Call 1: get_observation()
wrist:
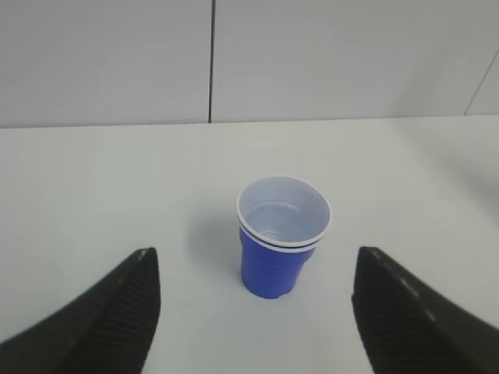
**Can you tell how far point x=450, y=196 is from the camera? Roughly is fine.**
About 459 millimeters

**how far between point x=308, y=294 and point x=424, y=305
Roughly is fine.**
About 266 millimeters

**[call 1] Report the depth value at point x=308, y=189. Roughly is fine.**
About 318 millimeters

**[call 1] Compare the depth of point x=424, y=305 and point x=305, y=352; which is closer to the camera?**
Point x=424, y=305

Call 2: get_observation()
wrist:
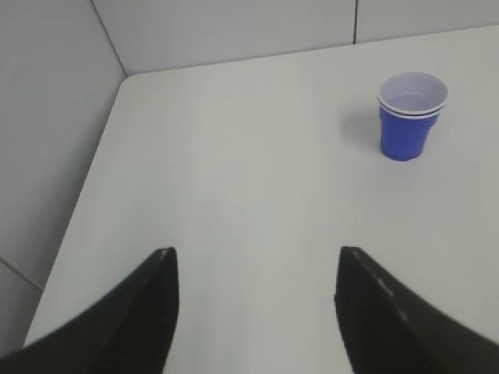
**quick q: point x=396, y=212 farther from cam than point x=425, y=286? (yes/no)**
Yes

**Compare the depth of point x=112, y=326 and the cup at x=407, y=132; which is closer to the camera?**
Point x=112, y=326

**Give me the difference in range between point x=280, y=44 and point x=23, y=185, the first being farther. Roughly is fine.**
About 202 millimeters

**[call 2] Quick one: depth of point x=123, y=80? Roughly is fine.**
About 692 millimeters

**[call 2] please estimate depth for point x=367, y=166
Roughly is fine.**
About 477 millimeters

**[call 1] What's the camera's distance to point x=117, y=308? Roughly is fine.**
About 87 millimeters

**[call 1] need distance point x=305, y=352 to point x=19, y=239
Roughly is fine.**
About 266 millimeters

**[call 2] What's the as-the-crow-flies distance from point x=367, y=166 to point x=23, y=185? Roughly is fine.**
About 412 millimeters

